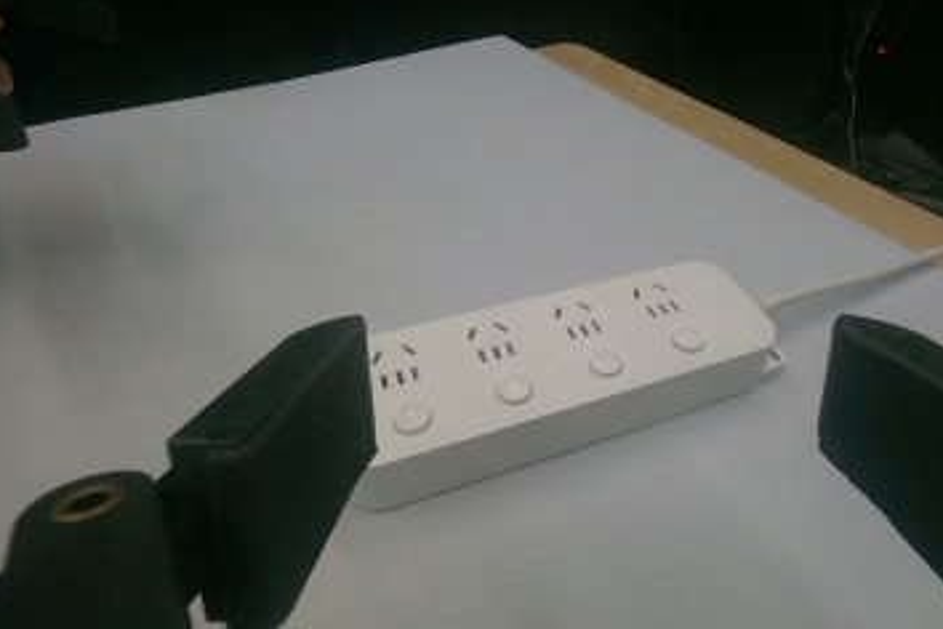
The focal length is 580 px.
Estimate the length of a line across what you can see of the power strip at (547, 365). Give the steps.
True span: about 7.0 cm
Edge pixels: (527, 301), (573, 446)
Span in the image = sqrt((573 - 527)^2 + (446 - 301)^2) = 152 px
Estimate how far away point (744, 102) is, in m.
1.678
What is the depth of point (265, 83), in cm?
55.0
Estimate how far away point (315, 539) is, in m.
0.075
